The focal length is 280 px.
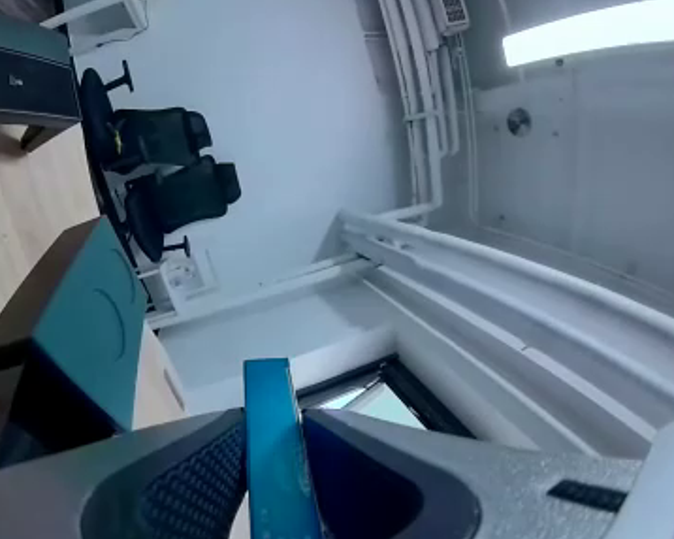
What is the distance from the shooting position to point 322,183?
255.6 centimetres

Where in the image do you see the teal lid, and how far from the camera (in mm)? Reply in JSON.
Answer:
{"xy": [85, 343], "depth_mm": 191}

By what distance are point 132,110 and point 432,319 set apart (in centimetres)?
244.2

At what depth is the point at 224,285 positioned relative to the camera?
242.8cm

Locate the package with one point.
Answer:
(283,502)

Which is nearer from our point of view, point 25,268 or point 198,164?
point 25,268

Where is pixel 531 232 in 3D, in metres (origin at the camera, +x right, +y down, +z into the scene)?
(1.670, -0.309, 2.275)

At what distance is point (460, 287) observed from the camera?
1.499 metres

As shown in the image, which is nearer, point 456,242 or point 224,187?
point 456,242

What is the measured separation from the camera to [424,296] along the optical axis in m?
1.894

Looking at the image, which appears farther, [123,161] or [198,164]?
[198,164]

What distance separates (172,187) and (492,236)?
2735 millimetres

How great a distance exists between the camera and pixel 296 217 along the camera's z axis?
2541mm

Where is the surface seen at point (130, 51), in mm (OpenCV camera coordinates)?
(-1501, -1734, 1509)

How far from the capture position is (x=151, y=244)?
1600 millimetres

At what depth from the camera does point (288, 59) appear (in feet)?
6.826

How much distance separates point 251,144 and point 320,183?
0.717 meters

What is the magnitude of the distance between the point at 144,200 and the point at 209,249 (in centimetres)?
75.4

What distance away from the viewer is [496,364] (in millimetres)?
1372
